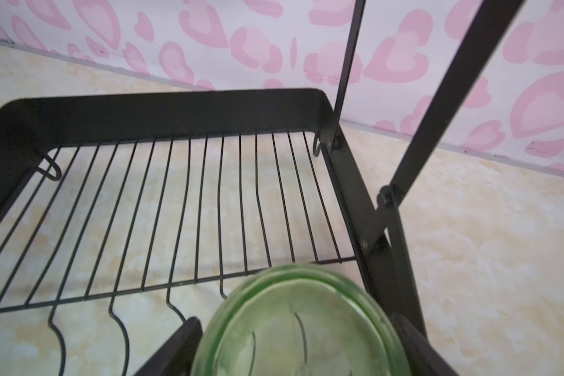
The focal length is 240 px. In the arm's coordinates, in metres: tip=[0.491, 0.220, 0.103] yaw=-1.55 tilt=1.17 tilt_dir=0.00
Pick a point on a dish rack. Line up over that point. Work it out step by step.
Dish rack: pixel (173, 114)
Going straight down, the gripper lands at: (287, 363)
Offset right in the picture ≈ -0.117 m
Offset up in the picture ≈ 0.184 m
Picture right, in the arm's axes = (cos(yaw), sin(yaw)) = (cos(-1.55), sin(-1.55)) = (0.021, -1.000)
Picture up, in the arm's axes = (-sin(yaw), cos(yaw)) = (1.000, 0.021)
Move = offset right · picture right + offset up · picture up = -0.117 · (0.021, -1.000) + 0.184 · (1.000, 0.021) = (0.182, 0.121) m
Target = tip + move = (0.491, 0.220) + (0.182, 0.121) = (0.673, 0.341) m
Distance to move = √(0.182² + 0.121²) = 0.219 m
Lined up before the move (within 0.02 m)? 0.219 ≥ 0.02, so no
